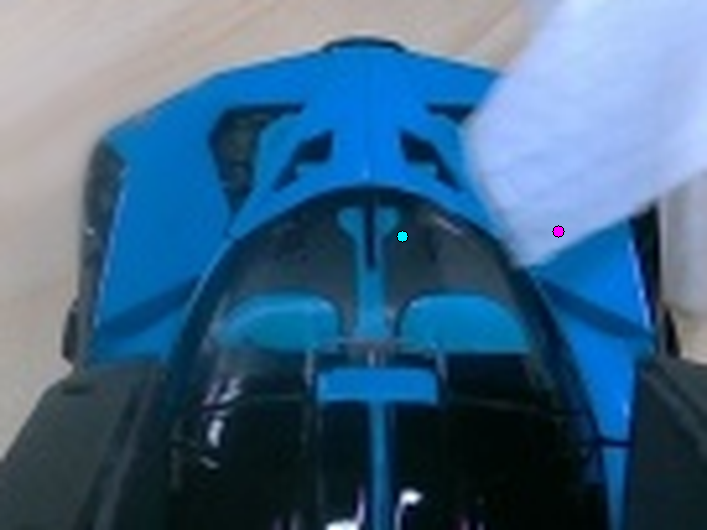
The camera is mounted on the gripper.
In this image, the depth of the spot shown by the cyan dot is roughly 13.0 centimetres.
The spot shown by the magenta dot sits 12.9 centimetres from the camera.
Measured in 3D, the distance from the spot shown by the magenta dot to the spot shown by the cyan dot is 1.7 centimetres.
